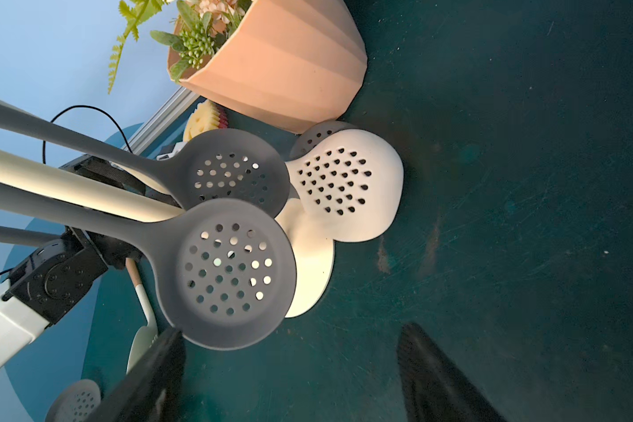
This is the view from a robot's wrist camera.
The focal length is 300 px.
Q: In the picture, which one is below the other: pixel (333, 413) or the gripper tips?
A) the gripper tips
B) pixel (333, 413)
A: B
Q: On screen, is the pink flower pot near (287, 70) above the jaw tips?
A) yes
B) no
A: A
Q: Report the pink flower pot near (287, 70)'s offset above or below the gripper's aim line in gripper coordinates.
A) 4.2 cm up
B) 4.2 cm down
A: A
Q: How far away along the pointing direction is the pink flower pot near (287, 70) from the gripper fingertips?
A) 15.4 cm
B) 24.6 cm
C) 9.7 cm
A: B
